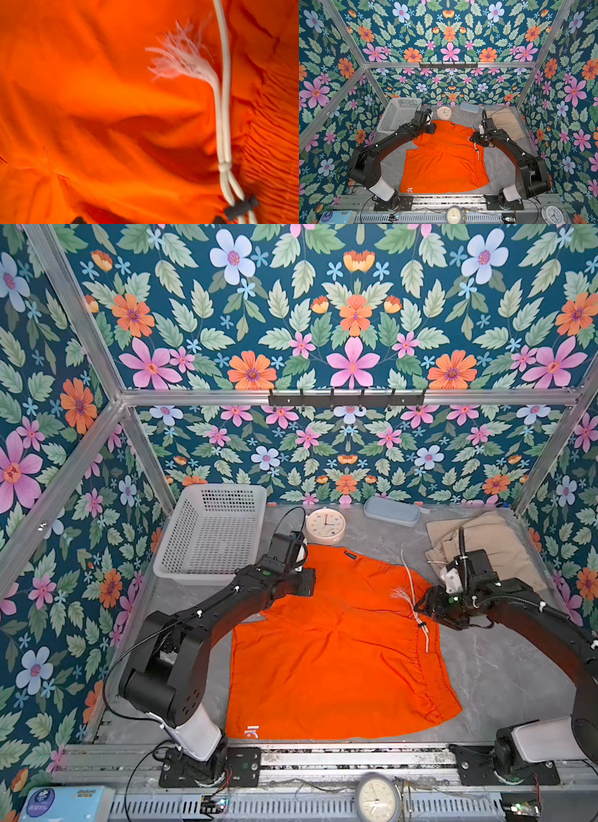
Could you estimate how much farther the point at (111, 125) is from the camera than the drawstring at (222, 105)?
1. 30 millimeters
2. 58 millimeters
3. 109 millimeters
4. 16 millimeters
2.
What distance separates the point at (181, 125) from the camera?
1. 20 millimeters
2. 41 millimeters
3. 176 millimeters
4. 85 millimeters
3.
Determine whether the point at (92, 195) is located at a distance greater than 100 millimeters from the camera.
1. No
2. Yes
2.
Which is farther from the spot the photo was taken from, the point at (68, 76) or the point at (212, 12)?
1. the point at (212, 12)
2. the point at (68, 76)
2.
